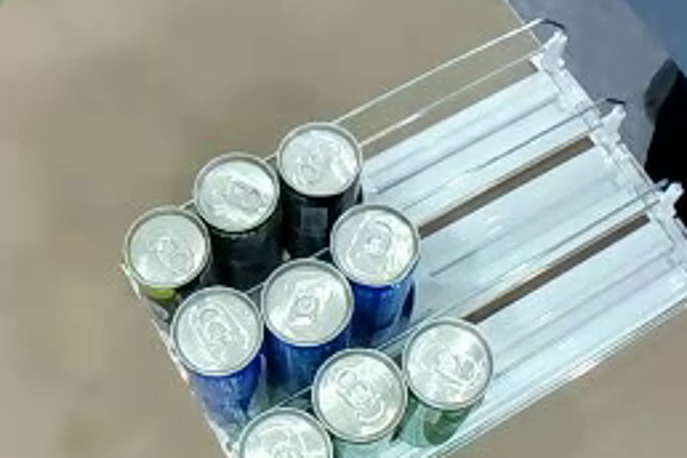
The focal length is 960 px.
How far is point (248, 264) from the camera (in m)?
0.60
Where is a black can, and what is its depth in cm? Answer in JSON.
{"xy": [320, 153], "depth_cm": 57.9}
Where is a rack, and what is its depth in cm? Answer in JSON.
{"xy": [552, 243], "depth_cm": 69.5}
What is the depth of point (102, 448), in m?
0.65
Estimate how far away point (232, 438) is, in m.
0.64
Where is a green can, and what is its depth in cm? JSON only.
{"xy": [446, 363], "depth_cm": 52.3}
